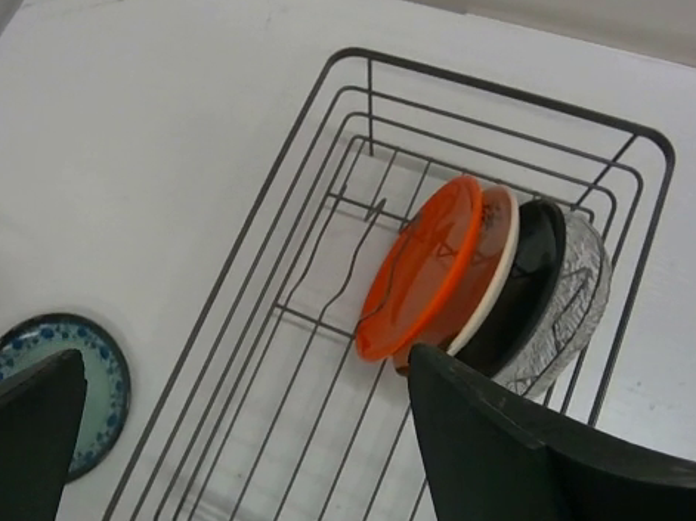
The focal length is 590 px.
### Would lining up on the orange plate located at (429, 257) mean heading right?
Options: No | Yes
Yes

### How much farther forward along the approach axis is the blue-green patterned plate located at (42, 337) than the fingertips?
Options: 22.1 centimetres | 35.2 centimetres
22.1 centimetres

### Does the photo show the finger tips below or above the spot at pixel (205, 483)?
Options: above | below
above

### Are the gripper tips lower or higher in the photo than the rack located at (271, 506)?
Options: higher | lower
higher

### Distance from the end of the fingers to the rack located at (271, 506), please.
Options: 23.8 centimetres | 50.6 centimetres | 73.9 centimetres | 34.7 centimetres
34.7 centimetres

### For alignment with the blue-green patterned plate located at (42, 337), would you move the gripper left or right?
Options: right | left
left

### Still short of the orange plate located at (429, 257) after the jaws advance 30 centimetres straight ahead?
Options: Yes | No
No

